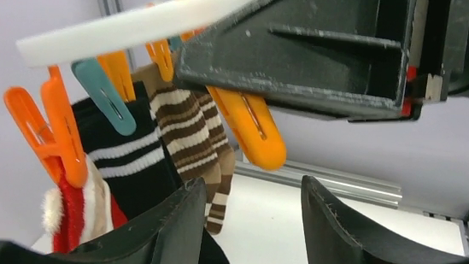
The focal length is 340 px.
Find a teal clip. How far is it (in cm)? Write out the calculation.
Location: (88, 71)
Endpoints: (95, 103), (115, 89)
Span in pixels = √((115 - 95)² + (103 - 89)²) = 24 px
Actual span ≈ 1.6 cm
Depth = focal length · actual span / span in pixels = 340 · 1.6 / 24 = 22.7 cm
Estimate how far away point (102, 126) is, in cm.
23.9
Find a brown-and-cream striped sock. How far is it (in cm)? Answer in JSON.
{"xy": [175, 108], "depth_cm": 36.8}
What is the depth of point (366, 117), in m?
0.138
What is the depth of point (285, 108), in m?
0.148
